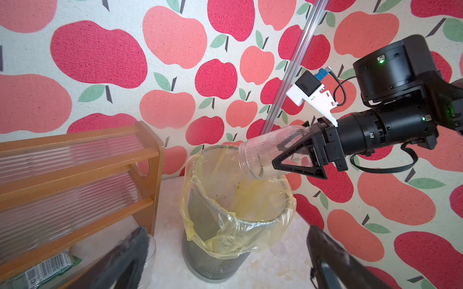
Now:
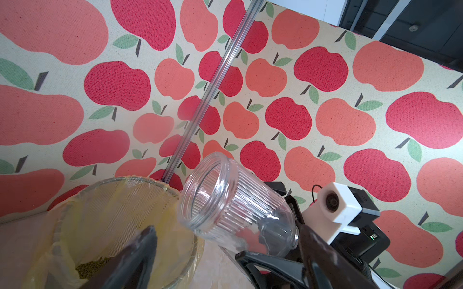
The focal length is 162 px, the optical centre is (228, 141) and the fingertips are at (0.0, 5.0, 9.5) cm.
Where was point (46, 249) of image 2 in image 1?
[189, 179]
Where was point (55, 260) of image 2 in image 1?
[194, 184]
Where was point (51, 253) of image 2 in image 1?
[192, 180]
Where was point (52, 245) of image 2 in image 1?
[192, 177]
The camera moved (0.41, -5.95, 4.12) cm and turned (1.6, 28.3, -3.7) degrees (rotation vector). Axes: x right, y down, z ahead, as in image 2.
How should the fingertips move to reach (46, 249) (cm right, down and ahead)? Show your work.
In image 1: (189, 179)
Lens distortion: small
Without the rotation = (189, 179) rotated by (-1.6, -28.3, 3.7) degrees = (78, 190)
Parallax in y = 190 - 249 = -59 px
Pixels from centre = 190 - 141 = 49 px
Depth = (focal length * move down - pixels from centre * move ahead) / parallax = (162 * (-5.95) - 49 * 4.12) / (-59) = (-963.9 - 201.88) / (-59) = -1165.78 / (-59) = 19.8 cm
Right of the camera: about -22.3 cm
Down from the camera: about 12.4 cm
From the fingertips = (right, down, depth) - fingertips = (-22.3, 12.4, 19.8) - (0.0, 5.0, 9.5) = (-22.3, 7.4, 10.3) cm
Between the fingers? no
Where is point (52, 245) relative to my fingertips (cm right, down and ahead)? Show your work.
In image 1: (192, 177)
Lens distortion: small
Without the rotation = (192, 177) rotated by (-1.6, -28.3, 3.7) degrees = (84, 187)
Parallax in y = 187 - 245 = -58 px
Pixels from centre = 187 - 141 = 46 px
Depth = (focal length * move down - pixels from centre * move ahead) / parallax = (162 * (-5.95) - 46 * 4.12) / (-58) = (-963.9 - 189.52) / (-58) = -1153.42 / (-58) = 19.9 cm
Right of the camera: about -21.6 cm
Down from the camera: about 12.1 cm
From the fingertips = (right, down, depth) - fingertips = (-21.6, 12.1, 19.9) - (0.0, 5.0, 9.5) = (-21.6, 7.1, 10.4) cm
Between the fingers? no
